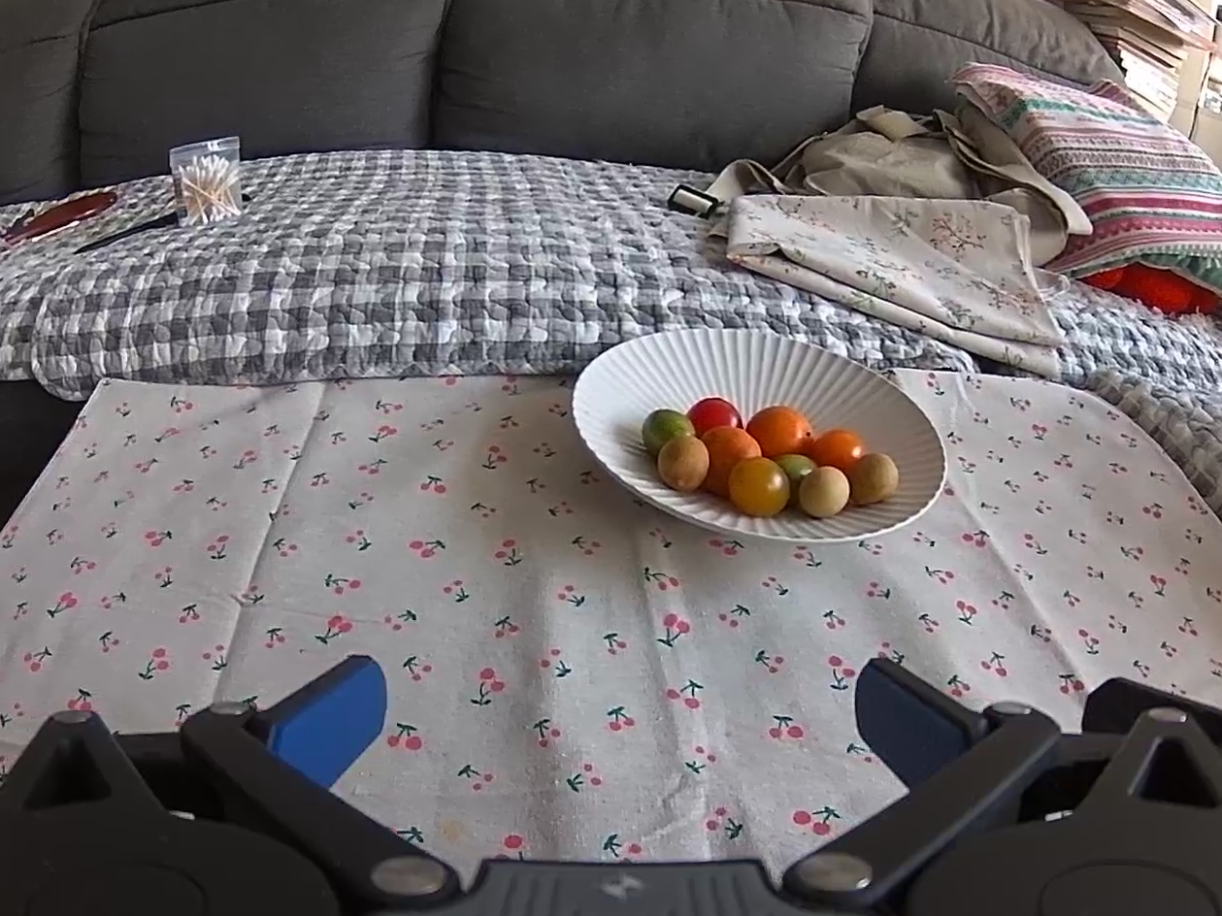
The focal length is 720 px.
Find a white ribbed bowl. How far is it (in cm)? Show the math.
Pixel: (631, 385)
Endpoints: (577, 380), (940, 497)
Apparent size = sqrt((940 - 577)^2 + (497 - 380)^2) = 381 px
Physical size ≈ 21.2 cm
Depth = focal length * physical size / apparent size = 720 * 21.2 / 381 = 40.1 cm
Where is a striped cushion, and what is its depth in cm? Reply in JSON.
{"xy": [1116, 172], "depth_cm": 60.2}
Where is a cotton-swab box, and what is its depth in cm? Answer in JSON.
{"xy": [206, 183], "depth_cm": 55.3}
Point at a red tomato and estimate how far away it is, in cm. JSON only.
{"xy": [713, 414], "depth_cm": 40.1}
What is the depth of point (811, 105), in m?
0.857
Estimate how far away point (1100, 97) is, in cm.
68.9
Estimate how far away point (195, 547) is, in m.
0.332
